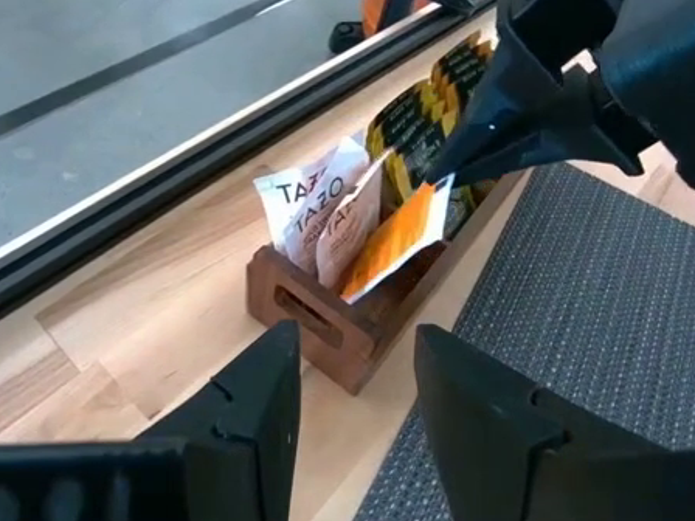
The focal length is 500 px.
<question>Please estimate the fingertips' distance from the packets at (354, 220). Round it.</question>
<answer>About 14cm.</answer>
